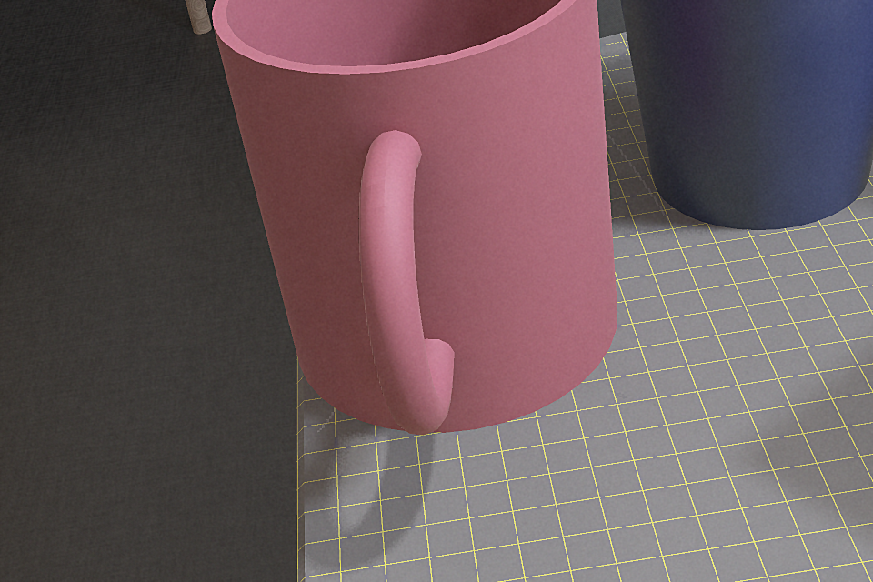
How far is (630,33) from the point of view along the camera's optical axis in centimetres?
33.9

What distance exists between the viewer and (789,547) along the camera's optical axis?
0.26 meters

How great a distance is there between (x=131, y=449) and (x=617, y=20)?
93.4 cm

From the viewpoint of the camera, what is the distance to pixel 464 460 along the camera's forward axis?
0.29 metres

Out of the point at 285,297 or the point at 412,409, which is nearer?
the point at 412,409

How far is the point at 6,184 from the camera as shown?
5.661 feet

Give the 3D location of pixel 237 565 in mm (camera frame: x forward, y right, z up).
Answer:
(1139, -170, -234)

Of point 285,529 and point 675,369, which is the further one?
point 285,529

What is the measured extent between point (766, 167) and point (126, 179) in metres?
1.44

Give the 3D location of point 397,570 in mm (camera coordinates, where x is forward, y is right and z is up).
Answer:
(272, -8, -57)

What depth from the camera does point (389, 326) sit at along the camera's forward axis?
240mm

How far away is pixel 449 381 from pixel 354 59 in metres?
0.09

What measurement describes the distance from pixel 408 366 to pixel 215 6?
94mm

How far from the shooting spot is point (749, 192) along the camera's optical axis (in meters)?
0.34

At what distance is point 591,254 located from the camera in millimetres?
296

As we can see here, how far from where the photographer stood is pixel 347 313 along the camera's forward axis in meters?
0.29

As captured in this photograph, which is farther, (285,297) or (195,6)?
(195,6)
